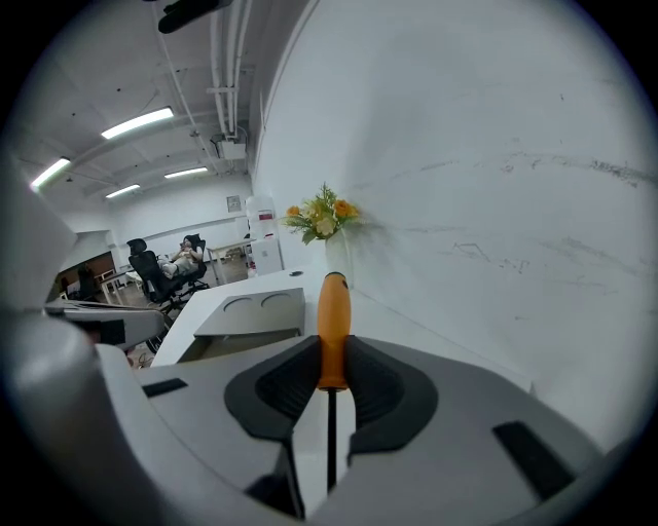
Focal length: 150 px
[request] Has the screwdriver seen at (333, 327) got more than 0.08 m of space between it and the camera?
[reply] Yes.
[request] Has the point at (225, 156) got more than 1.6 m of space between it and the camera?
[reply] Yes.
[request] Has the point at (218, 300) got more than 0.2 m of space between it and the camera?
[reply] Yes.
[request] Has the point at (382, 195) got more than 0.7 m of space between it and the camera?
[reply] No.
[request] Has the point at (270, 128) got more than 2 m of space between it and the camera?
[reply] No.
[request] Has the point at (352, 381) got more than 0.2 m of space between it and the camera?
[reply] No.
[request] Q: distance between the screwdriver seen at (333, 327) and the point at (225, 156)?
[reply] I'd say 4.485 m.
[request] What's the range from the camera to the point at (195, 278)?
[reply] The camera is 2.158 m from the point at (195, 278).
